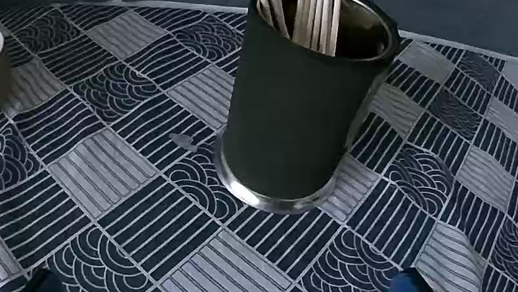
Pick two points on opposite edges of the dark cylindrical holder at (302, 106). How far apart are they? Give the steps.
Actual size ≈ 9.7 cm
Opposite edges: (234, 83), (363, 112)
Size in pixels = √((363 - 234)² + (112 - 83)²) = 132 px
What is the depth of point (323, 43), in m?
0.30
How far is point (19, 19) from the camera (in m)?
0.48
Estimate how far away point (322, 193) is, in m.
0.36
